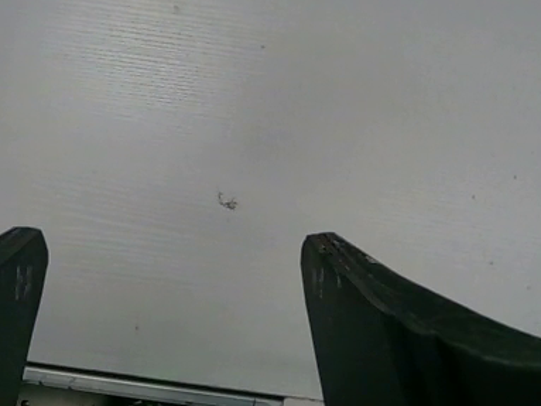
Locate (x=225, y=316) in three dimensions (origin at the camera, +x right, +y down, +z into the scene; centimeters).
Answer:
(-3.5, 8.5, 42.2)

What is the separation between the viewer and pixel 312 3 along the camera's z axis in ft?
1.48

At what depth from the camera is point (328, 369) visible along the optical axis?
130mm

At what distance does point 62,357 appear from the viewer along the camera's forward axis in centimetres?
39.9

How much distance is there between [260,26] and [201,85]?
6.9 cm

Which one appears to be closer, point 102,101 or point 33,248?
point 33,248

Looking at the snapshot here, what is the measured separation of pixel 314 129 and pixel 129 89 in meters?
0.15

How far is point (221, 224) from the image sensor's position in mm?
425

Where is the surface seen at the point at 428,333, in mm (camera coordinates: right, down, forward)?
(22, 19, 84)

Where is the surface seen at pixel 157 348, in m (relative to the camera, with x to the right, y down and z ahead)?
(-0.085, 0.109, 0.412)

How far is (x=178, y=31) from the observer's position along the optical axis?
0.43m

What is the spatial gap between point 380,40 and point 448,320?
40.1cm

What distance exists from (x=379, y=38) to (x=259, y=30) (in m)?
0.10

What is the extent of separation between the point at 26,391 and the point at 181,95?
25.2 centimetres

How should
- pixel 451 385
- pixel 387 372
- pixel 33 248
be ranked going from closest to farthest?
pixel 451 385, pixel 387 372, pixel 33 248

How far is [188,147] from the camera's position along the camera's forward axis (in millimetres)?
424

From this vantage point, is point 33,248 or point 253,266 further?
point 253,266

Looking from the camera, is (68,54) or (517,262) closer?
(68,54)

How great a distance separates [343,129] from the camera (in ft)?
1.47

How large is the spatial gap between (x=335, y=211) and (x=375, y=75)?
0.11m

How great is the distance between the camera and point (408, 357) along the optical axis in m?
0.09

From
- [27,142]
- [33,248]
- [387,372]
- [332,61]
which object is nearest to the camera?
[387,372]

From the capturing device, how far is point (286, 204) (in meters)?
0.43
